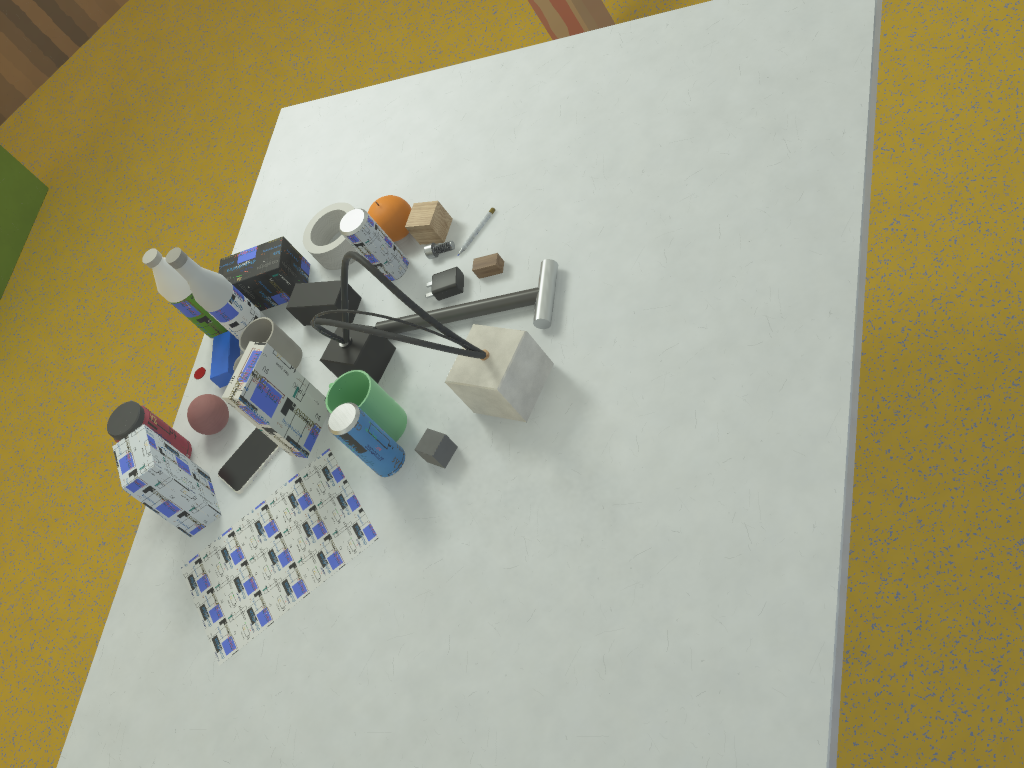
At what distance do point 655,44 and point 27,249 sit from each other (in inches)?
112.47

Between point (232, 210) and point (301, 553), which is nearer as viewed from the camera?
point (301, 553)

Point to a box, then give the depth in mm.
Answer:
(266, 272), 2336 mm

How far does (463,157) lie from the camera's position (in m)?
2.385

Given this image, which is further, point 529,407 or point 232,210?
point 232,210

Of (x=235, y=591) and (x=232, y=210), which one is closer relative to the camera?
(x=235, y=591)

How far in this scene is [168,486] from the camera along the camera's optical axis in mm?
2116

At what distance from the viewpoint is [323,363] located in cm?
218.8

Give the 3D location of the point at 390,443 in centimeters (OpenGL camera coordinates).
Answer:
(-17.6, -8.6, -204.2)

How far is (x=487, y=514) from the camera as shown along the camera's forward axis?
1948mm

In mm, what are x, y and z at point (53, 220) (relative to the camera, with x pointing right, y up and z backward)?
(-1478, 527, -4550)

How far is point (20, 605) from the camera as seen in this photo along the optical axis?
11.879 ft

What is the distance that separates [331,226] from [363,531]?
2.050 ft

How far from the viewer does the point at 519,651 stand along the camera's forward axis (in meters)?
1.804

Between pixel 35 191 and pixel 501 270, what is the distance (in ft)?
9.547

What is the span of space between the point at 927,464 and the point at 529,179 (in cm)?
95.1

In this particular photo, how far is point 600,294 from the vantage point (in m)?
2.068

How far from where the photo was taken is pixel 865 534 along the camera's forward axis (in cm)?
260.8
